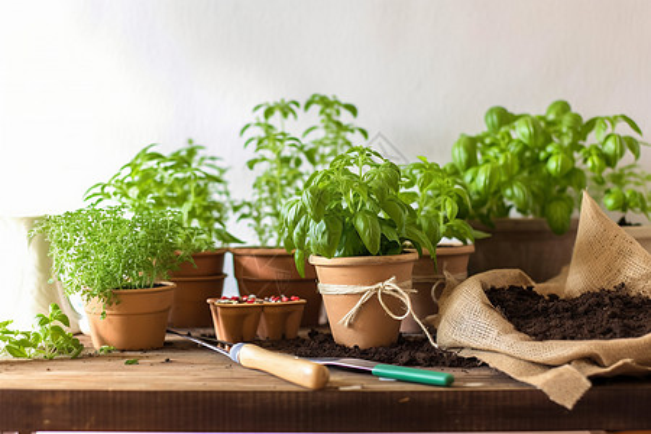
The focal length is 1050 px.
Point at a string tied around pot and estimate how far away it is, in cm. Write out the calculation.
Position in the image: (381, 292)
Endpoints: (318, 285), (437, 345)
Apparent size = sqrt((437 - 318)^2 + (345 - 285)^2) = 133 px
Real size ≈ 15.8 cm
Distance = focal length * real size / apparent size = 1050 * 15.8 / 133 = 124.7 cm
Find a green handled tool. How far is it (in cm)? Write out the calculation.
Position in the image: (391, 371)
Endpoints: (310, 358), (453, 381)
Apparent size = sqrt((453 - 310)^2 + (381 - 358)^2) = 145 px
Real size ≈ 15.2 cm
Distance = focal length * real size / apparent size = 1050 * 15.2 / 145 = 110.1 cm
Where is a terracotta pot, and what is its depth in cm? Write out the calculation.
Position in the image: (524, 248)
Endpoints: (475, 248), (573, 248)
Apparent size = 573 - 475 = 98 px
Real size ≈ 15.0 cm
Distance = focal length * real size / apparent size = 1050 * 15.0 / 98 = 160.7 cm
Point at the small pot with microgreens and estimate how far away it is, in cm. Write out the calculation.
Position in the image: (358, 245)
Endpoints: (343, 154), (373, 346)
Apparent size = sqrt((373 - 343)^2 + (346 - 154)^2) = 194 px
Real size ≈ 23.4 cm
Distance = focal length * real size / apparent size = 1050 * 23.4 / 194 = 126.6 cm
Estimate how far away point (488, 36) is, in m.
1.739
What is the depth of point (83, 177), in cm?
173.6
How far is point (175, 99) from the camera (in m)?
1.740
